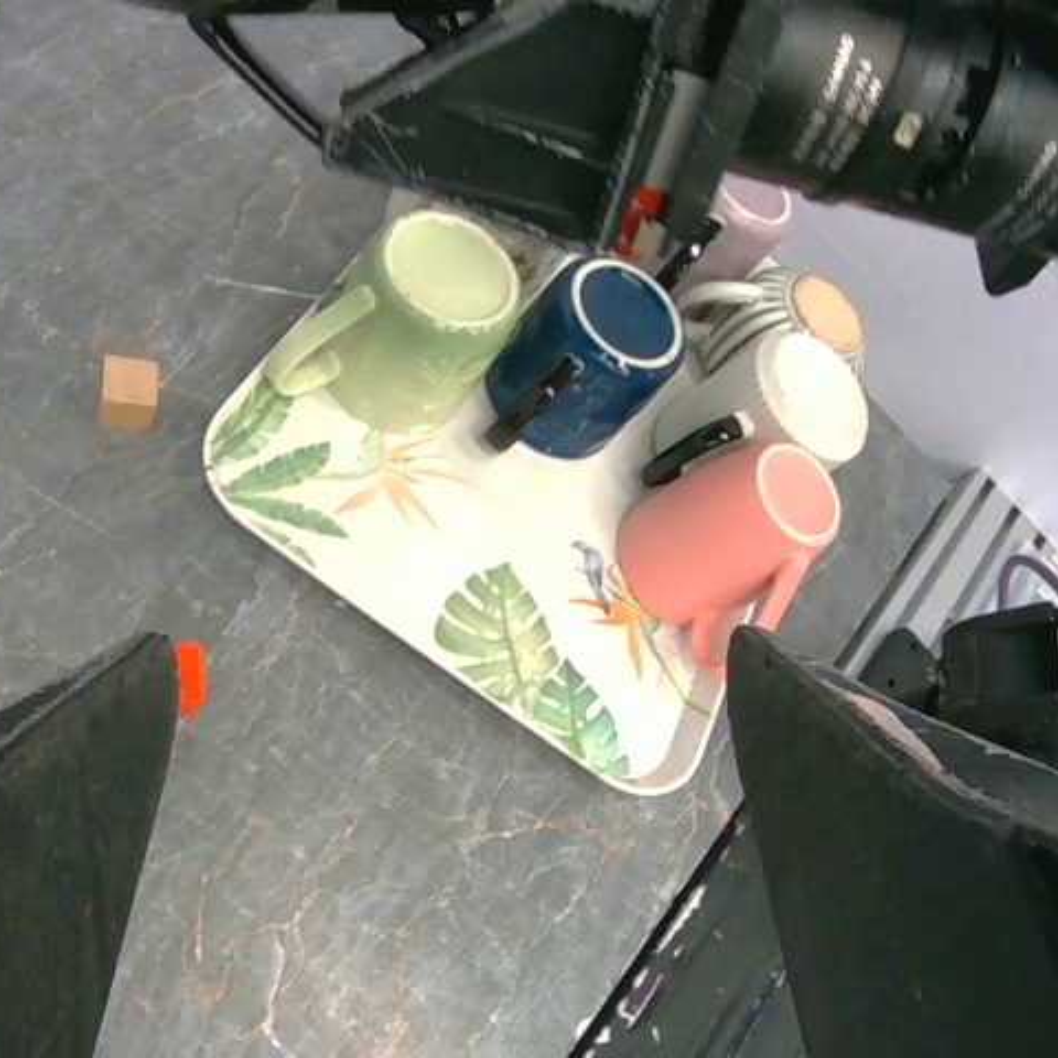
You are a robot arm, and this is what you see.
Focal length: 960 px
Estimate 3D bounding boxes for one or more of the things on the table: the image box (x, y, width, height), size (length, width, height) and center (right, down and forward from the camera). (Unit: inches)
1. wooden cube: [99, 355, 60, 75]; [1.0, 0.9, 1.0]; [-7.5, -2.4, 17.4] in

